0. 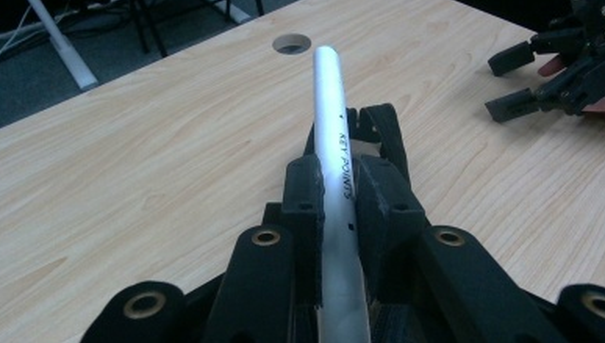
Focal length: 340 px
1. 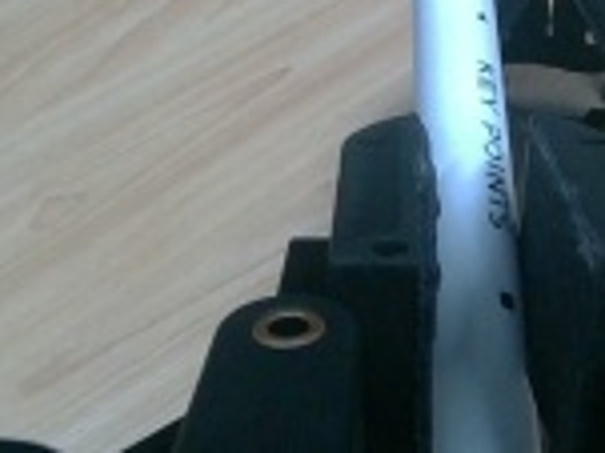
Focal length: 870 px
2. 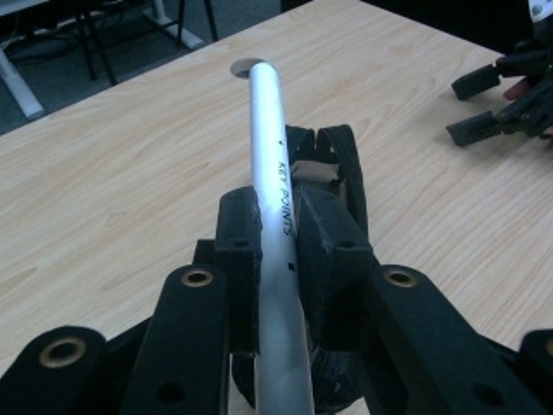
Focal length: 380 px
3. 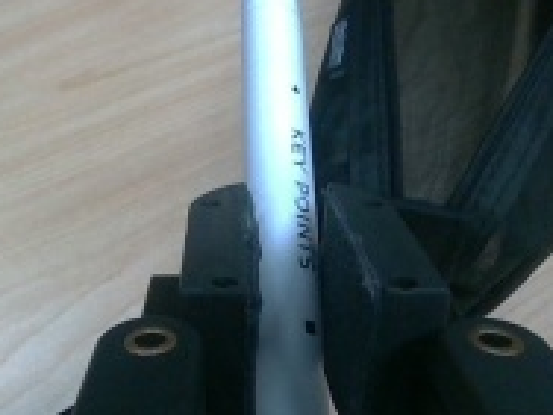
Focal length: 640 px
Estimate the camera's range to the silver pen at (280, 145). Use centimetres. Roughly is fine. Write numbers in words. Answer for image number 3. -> thirteen centimetres
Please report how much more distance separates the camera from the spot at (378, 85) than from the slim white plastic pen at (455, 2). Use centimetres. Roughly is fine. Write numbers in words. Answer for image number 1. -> nineteen centimetres
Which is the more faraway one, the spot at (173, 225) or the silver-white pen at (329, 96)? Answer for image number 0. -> the spot at (173, 225)
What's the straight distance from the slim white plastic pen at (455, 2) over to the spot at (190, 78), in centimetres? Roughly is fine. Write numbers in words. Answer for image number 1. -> twenty-two centimetres
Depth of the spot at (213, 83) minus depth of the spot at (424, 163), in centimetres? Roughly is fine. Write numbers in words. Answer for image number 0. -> eight centimetres
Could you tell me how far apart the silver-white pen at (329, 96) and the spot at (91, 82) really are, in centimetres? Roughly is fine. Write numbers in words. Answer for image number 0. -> one hundred fifty-two centimetres
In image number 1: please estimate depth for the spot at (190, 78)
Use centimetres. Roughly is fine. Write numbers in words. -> thirty-five centimetres
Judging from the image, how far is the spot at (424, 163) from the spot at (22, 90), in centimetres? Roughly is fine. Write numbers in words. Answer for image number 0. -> one hundred seventy-four centimetres
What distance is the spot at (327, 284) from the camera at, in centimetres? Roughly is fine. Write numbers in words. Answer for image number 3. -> ten centimetres
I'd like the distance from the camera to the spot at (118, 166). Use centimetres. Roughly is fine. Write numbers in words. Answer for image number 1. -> thirty-three centimetres
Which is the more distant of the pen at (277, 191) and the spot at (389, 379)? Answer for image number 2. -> the pen at (277, 191)
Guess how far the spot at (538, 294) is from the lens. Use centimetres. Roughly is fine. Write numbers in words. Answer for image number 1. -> nine centimetres
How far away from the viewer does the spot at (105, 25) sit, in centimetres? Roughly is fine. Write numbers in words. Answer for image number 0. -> one hundred sixty-seven centimetres
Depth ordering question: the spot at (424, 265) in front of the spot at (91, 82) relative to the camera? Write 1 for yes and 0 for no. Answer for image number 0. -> 1
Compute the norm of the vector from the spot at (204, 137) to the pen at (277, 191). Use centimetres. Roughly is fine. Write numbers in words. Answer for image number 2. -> twenty-eight centimetres
